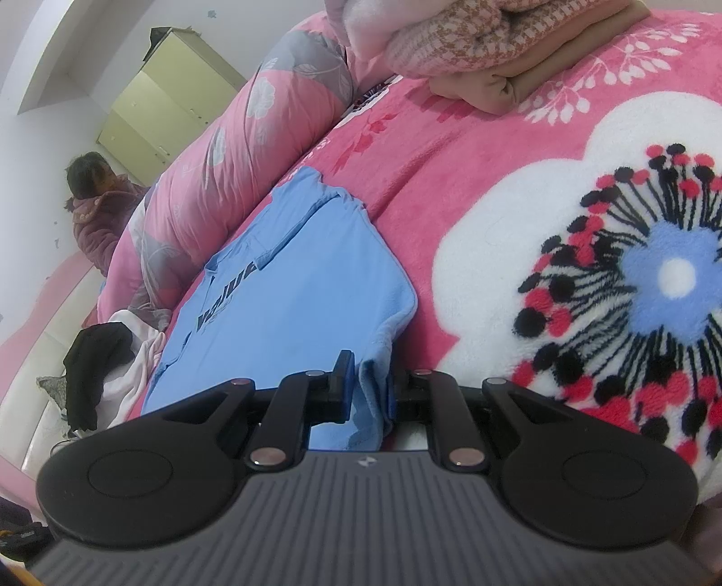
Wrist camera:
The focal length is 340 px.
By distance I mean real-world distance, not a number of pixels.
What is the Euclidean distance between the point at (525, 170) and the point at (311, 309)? 157 millimeters
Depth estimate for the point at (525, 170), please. 171 millimeters
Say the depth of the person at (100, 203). 917 millimeters
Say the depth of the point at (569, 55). 197 millimeters
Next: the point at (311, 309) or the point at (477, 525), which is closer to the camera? the point at (477, 525)
